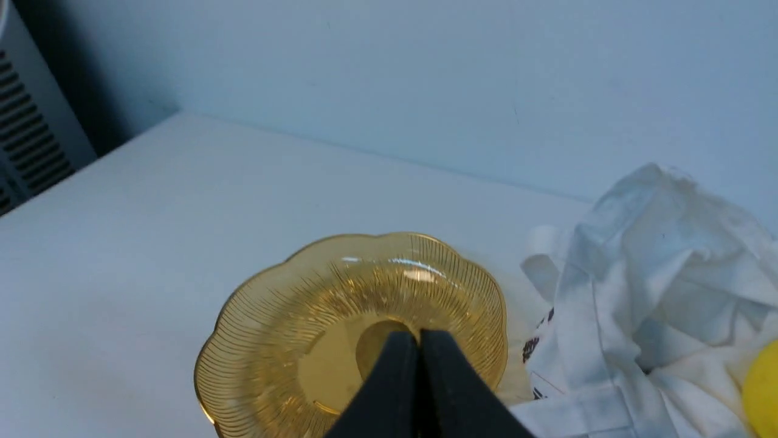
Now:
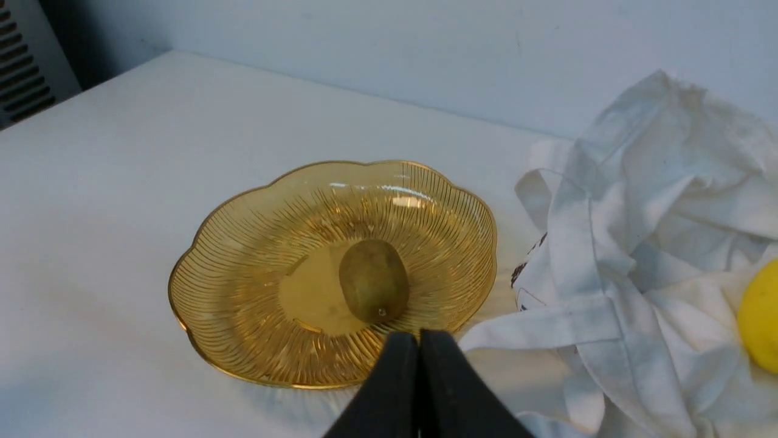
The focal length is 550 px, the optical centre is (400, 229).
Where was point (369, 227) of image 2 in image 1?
[382, 299]
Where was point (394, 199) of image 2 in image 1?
[404, 272]
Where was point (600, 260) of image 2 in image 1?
[606, 350]
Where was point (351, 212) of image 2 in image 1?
[364, 283]
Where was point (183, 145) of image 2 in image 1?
[198, 214]
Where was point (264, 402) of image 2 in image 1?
out of view
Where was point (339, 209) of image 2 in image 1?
[352, 281]
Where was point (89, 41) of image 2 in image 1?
[99, 102]
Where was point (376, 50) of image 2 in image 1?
[380, 115]
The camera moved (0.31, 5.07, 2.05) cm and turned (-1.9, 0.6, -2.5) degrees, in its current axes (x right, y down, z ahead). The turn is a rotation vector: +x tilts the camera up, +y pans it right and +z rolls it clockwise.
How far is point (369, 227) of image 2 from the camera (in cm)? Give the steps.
Match in image 1: (382, 299)
Lens distortion: small
With the camera's turn undone = (382, 299) rotated by (1.9, -0.6, 2.5) degrees = (374, 280)
Parallax in y = 280 - 227 = 53 px
Pixels from centre = 280 - 229 = 51 px
Depth = (focal length × move down - pixels from centre × move ahead) / parallax = (550 × 5.07 - 51 × 2.05) / 53 = (2788.5 - 104.55) / 53 = 2683.95 / 53 = 50.6 cm
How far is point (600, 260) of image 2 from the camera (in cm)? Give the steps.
Match in image 1: (606, 350)
Lens distortion: small
With the camera's turn undone = (606, 350) rotated by (1.9, -0.6, 2.5) degrees = (593, 339)
Parallax in y = 339 - 260 = 79 px
Pixels from centre = 339 - 229 = 110 px
Depth = (focal length × move down - pixels from centre × move ahead) / parallax = (550 × 5.07 - 110 × 2.05) / 79 = (2788.5 - 225.5) / 79 = 2563 / 79 = 32.4 cm
